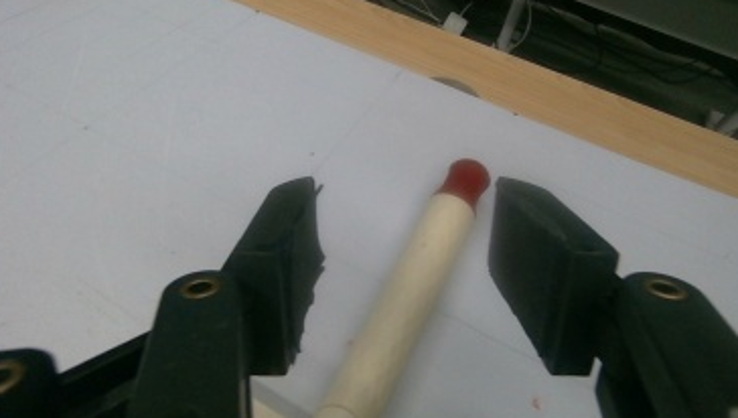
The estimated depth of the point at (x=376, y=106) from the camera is 11 inches.
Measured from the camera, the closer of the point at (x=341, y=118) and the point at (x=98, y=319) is the point at (x=98, y=319).
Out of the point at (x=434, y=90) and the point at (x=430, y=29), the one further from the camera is the point at (x=430, y=29).
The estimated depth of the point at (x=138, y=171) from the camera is 9 inches.
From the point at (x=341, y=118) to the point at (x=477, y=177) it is 4 inches.
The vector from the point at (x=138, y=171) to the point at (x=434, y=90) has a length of 7 inches.
